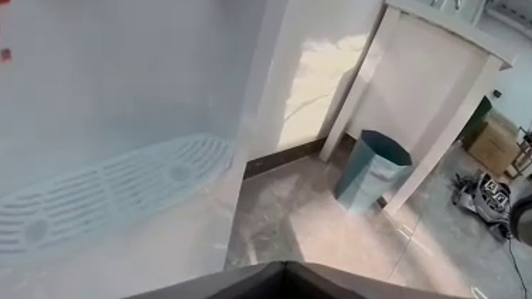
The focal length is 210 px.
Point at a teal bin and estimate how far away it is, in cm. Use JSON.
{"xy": [377, 167], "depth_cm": 69.9}
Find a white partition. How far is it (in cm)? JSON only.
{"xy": [433, 77], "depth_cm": 67.2}
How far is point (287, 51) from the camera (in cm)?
56.1
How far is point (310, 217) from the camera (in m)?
0.771
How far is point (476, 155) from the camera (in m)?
2.267
